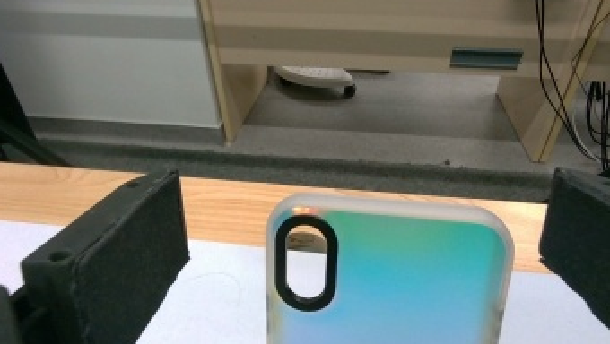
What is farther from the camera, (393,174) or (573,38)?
(393,174)

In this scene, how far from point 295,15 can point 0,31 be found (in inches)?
41.43

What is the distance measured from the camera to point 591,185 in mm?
77

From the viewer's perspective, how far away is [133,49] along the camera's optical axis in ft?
4.473

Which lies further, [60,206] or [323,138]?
[323,138]

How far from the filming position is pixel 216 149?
5.095 feet

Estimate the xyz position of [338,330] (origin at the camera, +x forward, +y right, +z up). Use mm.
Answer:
(130, 11, -52)

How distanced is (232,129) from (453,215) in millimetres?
1504

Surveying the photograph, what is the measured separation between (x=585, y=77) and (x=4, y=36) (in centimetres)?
196.9

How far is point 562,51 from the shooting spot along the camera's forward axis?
1116 millimetres

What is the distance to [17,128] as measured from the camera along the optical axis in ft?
4.384

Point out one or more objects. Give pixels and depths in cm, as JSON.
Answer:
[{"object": "phone case", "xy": [388, 294], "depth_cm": 12.2}, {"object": "wooden desk", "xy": [381, 25], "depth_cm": 119.0}]

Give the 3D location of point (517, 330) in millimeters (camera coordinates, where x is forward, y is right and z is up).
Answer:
(230, 129, -96)

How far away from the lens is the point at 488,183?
51.84 inches

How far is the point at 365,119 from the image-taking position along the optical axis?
5.540 feet

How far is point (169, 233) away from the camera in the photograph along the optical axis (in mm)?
82

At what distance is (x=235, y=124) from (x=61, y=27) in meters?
0.671

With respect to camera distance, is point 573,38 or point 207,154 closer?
point 573,38
